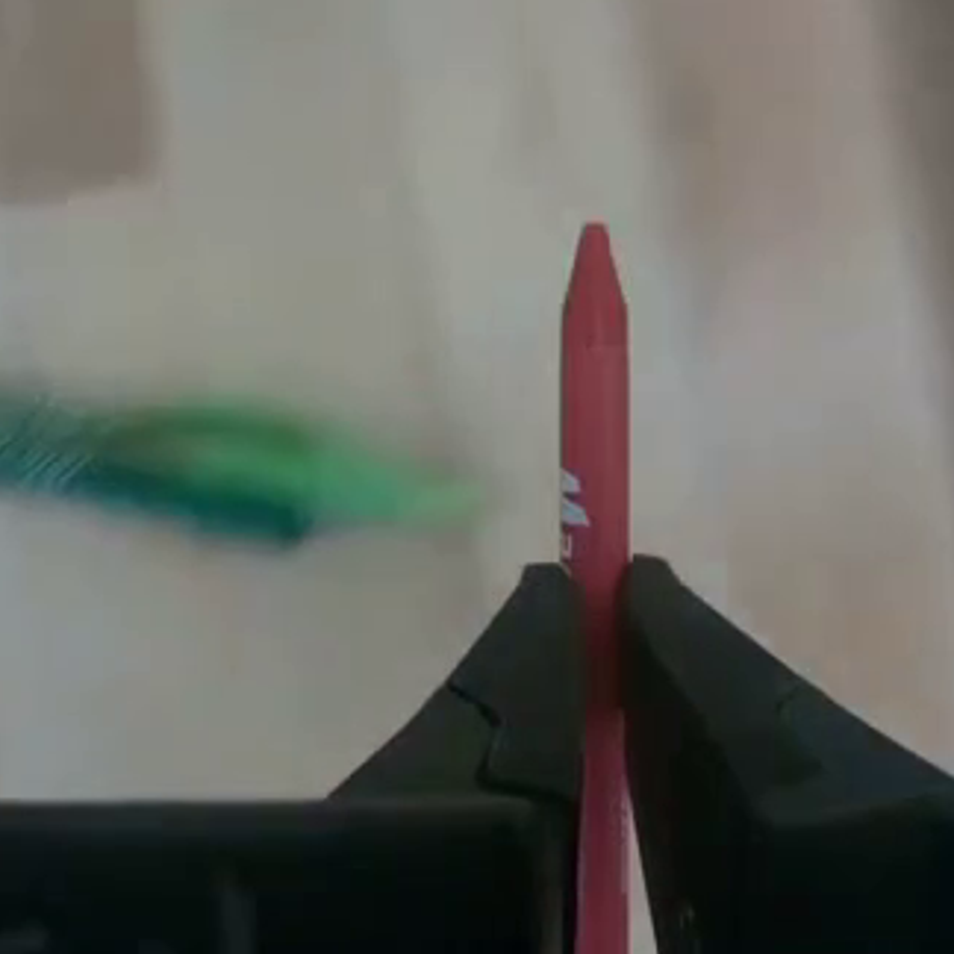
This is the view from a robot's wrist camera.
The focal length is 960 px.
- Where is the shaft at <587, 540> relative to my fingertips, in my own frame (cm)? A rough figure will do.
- Left: 0 cm, then up: 1 cm, then back: 1 cm
